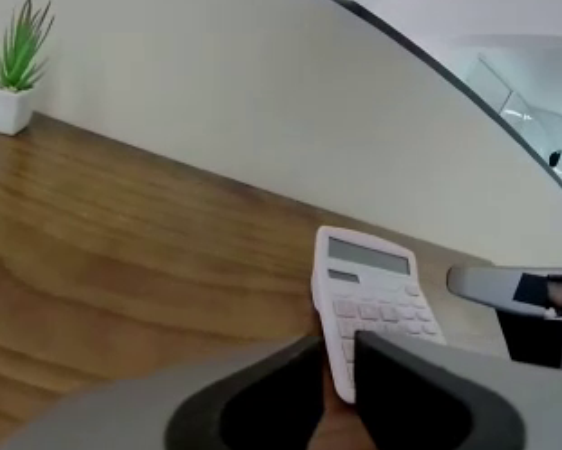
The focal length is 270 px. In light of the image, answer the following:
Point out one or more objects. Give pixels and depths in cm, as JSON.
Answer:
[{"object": "calculator", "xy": [371, 304], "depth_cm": 20.8}]

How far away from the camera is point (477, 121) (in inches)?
13.48

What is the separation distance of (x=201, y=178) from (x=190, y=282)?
0.167 m

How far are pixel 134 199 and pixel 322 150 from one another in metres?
0.227

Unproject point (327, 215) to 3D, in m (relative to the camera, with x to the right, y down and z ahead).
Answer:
(0.065, -0.012, 0.379)

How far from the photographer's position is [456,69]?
2586mm

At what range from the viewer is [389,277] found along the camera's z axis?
0.781 ft

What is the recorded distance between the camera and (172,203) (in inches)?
10.43

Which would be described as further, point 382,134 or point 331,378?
point 382,134

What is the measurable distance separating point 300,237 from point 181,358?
0.184 m

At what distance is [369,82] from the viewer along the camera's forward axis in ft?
1.001

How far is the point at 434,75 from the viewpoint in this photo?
302 millimetres

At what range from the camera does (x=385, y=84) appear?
0.308 meters

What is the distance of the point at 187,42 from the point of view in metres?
0.268

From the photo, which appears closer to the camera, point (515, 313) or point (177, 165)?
point (515, 313)

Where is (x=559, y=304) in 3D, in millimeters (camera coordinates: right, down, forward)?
(164, 54, 110)

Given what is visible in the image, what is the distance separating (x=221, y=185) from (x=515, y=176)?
1.761 feet

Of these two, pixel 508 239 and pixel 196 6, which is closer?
pixel 196 6
